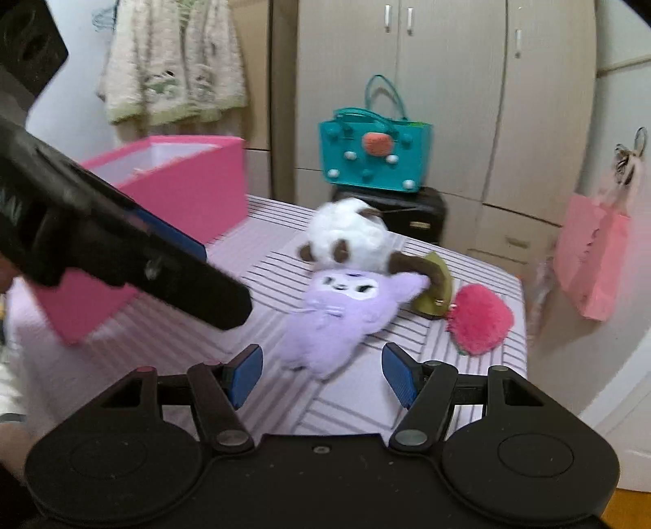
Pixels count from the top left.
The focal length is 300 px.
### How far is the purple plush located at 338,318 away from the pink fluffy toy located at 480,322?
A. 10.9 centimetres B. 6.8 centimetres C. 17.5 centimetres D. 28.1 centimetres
A

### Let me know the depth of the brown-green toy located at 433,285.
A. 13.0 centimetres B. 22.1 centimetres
B

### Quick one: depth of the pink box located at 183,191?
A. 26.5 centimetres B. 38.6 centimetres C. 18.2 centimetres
A

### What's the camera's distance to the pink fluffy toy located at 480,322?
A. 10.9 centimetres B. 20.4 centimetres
B

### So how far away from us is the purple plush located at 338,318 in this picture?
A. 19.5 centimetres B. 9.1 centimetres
A

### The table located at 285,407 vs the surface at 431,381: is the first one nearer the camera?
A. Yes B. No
B

